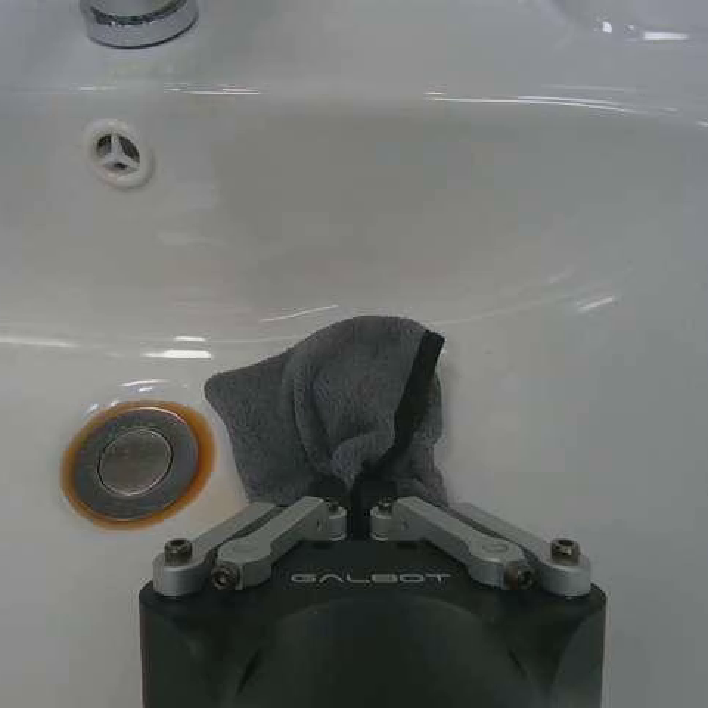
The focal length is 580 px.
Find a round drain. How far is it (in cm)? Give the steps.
Location: (133, 465)
Endpoints: (74, 496), (192, 430)
Apparent size = sqrt((192 - 74)^2 + (496 - 430)^2) = 135 px
Actual size: about 5.8 cm
Distance = focal length * actual size / apparent size = 580 * 5.8 / 135 = 24.9 cm
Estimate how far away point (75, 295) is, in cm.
27.5
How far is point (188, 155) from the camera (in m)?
0.233
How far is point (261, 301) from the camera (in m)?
0.267
